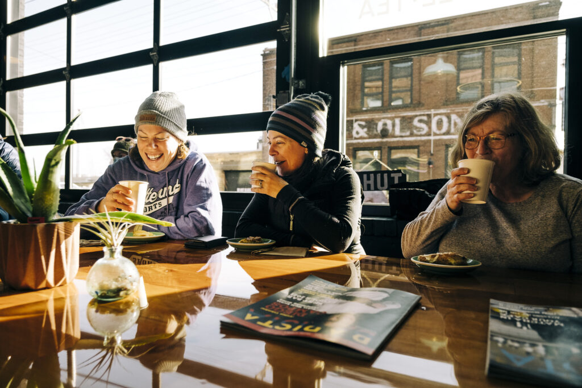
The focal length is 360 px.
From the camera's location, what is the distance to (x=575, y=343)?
0.51 metres

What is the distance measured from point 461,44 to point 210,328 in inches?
92.6

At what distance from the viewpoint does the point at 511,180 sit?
4.44 feet

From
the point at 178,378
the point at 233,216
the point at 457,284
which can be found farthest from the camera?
the point at 233,216

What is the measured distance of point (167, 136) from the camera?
2.00 m

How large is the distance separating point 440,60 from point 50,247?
4791mm

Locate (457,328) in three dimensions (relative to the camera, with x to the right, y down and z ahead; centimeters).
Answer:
(28, 23, 61)

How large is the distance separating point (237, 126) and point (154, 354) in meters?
2.73

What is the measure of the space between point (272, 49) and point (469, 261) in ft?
7.92

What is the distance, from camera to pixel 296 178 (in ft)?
5.94

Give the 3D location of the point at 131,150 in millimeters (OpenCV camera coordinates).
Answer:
(-938, -256, 2105)

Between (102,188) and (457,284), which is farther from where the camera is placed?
(102,188)

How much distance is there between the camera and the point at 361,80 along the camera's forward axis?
3348 mm

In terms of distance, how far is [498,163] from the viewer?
1.33m

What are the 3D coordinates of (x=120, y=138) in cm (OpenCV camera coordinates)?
(-146, -48, 308)

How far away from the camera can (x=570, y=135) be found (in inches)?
79.9

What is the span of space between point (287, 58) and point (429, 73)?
6.69ft

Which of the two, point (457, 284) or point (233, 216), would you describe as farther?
point (233, 216)

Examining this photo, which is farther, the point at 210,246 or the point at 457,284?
the point at 210,246

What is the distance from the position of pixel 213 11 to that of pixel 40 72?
7.70 feet

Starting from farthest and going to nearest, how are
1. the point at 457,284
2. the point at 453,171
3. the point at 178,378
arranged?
the point at 453,171
the point at 457,284
the point at 178,378

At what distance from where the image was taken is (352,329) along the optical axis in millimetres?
568

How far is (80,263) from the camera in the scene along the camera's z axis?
3.63ft
